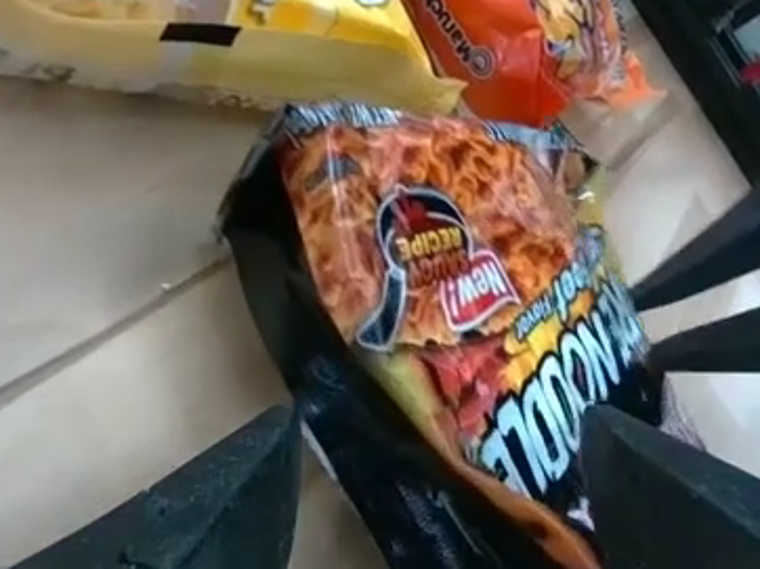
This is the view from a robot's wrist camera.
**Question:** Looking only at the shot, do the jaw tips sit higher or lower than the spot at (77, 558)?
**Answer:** Higher

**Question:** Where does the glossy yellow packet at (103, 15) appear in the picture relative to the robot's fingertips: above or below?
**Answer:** Above

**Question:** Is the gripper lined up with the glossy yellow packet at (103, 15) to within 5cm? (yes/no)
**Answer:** No

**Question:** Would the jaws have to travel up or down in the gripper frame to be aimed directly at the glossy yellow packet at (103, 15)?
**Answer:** Up

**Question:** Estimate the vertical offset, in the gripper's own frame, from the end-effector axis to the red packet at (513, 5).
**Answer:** Up 7.2cm

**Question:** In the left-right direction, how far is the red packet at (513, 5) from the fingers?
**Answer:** Right 2.5cm

